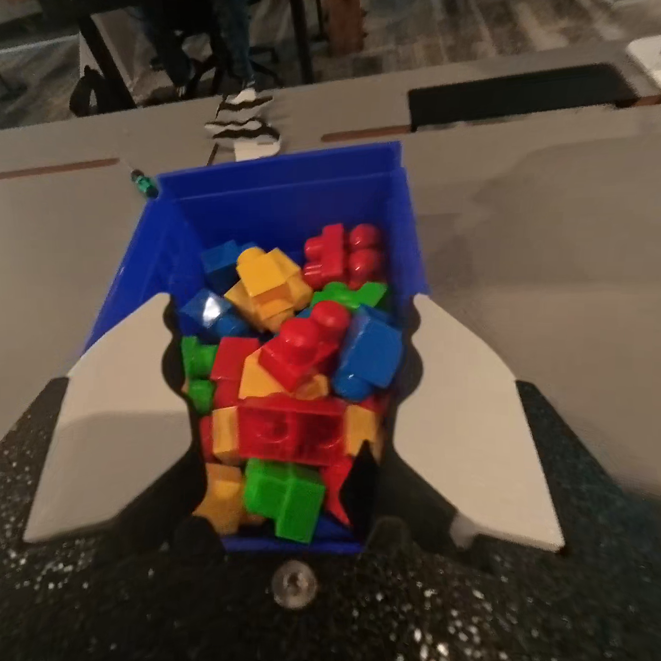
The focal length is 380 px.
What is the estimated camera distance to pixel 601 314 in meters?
0.32

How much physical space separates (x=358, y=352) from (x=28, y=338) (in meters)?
0.36

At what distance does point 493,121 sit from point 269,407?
485 mm

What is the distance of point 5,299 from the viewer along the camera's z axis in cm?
39.8

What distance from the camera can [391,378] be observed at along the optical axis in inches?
9.37

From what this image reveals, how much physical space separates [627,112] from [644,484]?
425mm

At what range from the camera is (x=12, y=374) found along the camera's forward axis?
339 millimetres

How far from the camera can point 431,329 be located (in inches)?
4.33

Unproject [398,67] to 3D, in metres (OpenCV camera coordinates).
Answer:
(0.354, -1.435, 2.089)

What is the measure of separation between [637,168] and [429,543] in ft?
1.59

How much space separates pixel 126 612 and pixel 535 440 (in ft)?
0.24

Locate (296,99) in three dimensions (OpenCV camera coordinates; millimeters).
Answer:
(-57, -363, 585)

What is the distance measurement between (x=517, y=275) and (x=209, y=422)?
28.7 centimetres

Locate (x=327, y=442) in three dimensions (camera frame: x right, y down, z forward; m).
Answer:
(-0.004, 0.067, 0.230)

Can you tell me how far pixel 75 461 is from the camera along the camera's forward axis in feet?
0.21

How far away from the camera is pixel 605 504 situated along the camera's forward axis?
7.0 centimetres

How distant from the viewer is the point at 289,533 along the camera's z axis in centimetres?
20.0

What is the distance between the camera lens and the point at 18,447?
0.217 ft
